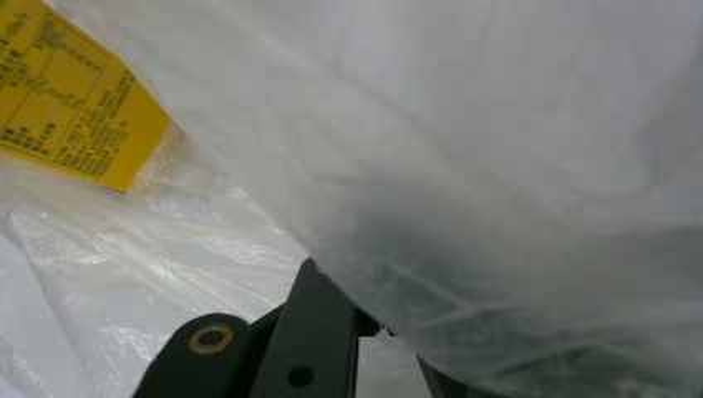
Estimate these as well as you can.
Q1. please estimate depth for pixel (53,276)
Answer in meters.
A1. 0.146

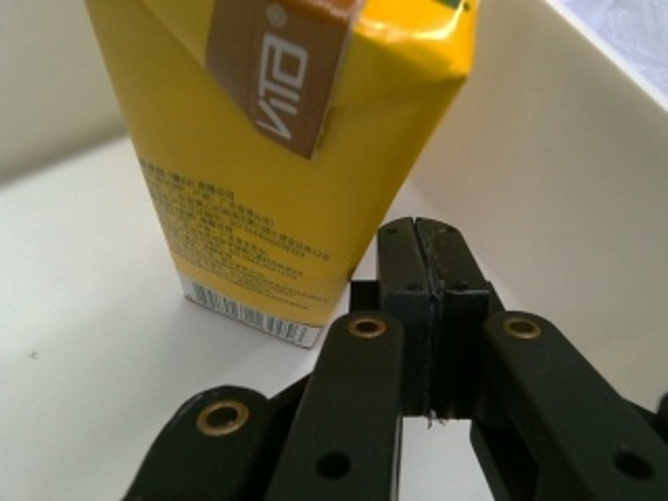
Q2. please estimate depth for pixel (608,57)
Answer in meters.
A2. 0.092

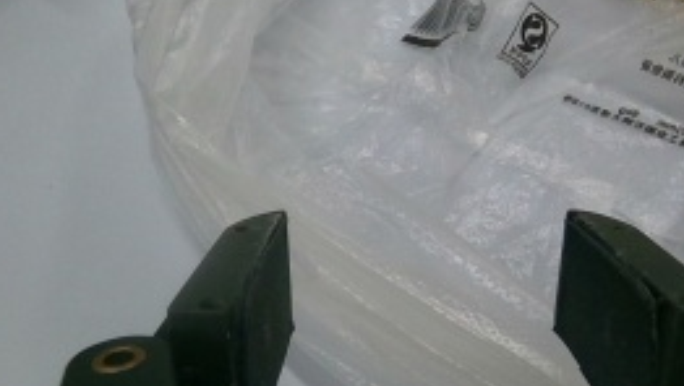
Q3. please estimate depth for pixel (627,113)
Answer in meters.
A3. 0.179

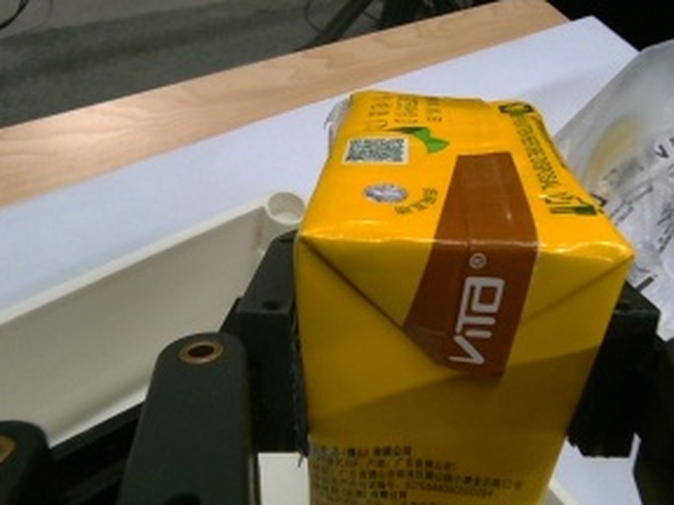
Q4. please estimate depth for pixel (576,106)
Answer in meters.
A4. 0.451

